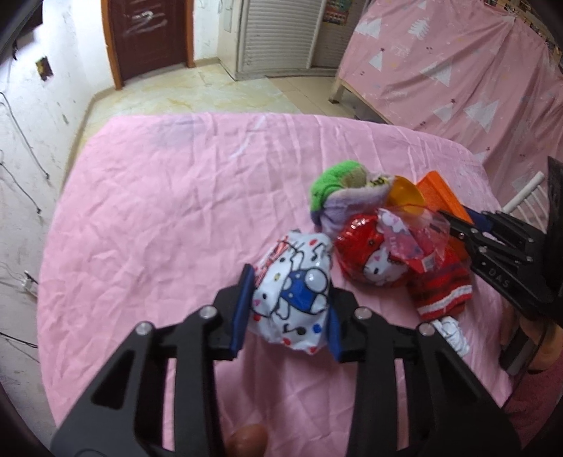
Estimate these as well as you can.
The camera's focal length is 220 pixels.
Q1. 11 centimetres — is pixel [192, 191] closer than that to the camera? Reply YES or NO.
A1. NO

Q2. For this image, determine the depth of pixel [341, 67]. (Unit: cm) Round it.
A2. 132 centimetres

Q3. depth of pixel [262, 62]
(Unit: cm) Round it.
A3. 153 centimetres

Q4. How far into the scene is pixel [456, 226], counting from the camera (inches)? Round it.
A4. 6 inches

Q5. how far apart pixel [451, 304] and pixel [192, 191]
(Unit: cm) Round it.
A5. 20 centimetres

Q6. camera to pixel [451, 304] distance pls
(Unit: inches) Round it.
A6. 4 inches

